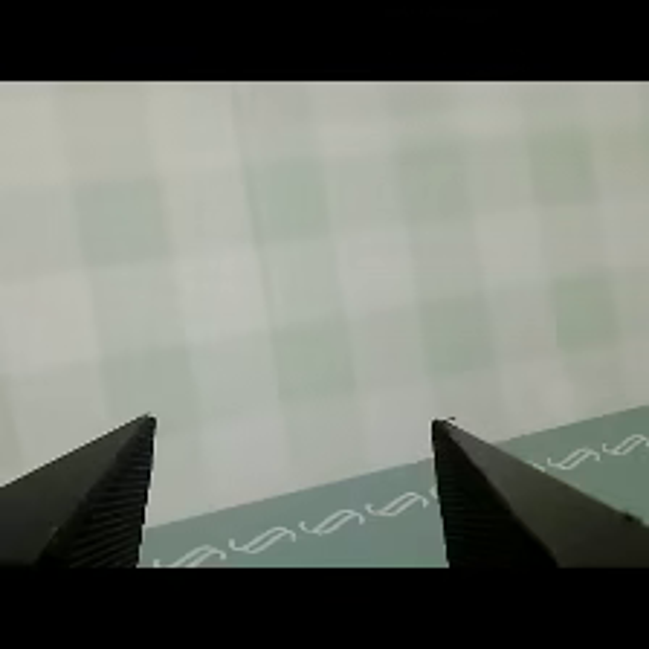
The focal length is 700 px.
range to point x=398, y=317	35 centimetres
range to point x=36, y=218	30 centimetres
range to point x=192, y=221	32 centimetres
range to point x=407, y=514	35 centimetres
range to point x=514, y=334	37 centimetres
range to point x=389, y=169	35 centimetres
